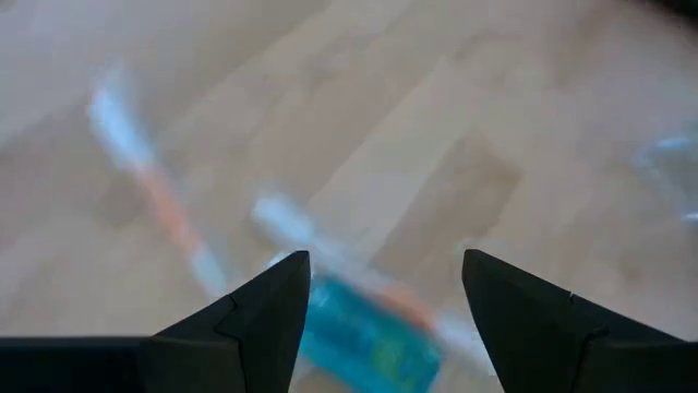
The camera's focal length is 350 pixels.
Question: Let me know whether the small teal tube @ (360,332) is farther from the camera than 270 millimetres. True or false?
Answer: false

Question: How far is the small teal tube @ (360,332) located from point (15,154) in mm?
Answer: 203 millimetres

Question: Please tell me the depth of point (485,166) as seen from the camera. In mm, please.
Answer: 236 millimetres

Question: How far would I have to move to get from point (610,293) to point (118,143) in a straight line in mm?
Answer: 303 millimetres

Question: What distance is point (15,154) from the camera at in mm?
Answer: 184 millimetres

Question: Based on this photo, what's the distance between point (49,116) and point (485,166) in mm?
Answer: 264 millimetres

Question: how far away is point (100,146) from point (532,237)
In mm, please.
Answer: 259 millimetres

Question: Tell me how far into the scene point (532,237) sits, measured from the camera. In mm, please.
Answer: 220 millimetres

